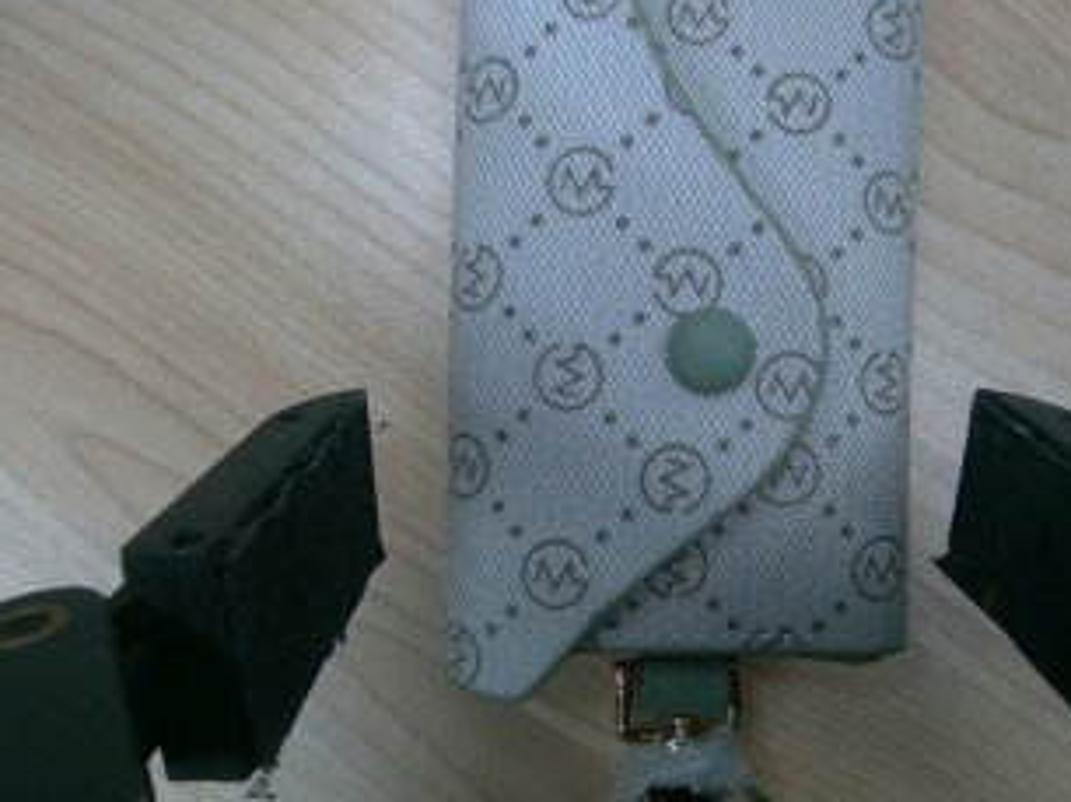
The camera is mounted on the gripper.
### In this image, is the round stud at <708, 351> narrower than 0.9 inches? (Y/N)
Y

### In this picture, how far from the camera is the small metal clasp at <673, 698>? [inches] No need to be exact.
4 inches

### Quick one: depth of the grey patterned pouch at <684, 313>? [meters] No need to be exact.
0.09 meters

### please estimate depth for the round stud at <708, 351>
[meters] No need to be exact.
0.09 meters

